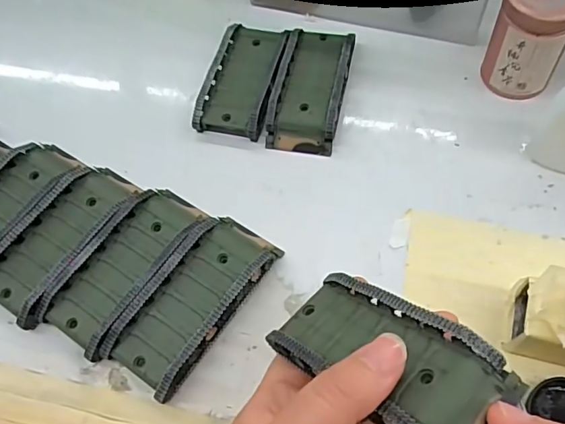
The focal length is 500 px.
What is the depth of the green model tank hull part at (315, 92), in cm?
33.1
